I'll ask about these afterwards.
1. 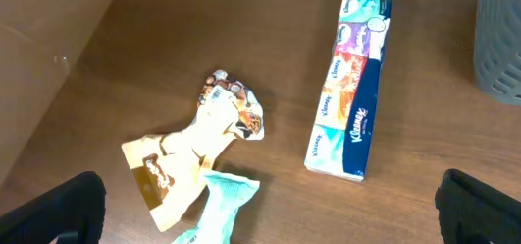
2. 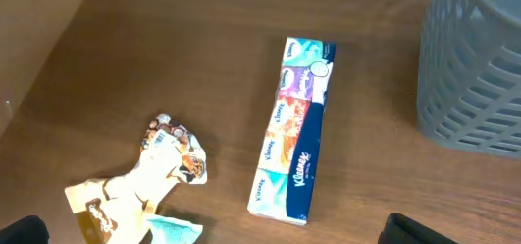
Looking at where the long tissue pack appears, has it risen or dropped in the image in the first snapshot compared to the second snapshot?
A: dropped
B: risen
B
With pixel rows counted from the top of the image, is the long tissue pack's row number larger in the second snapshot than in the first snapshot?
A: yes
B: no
A
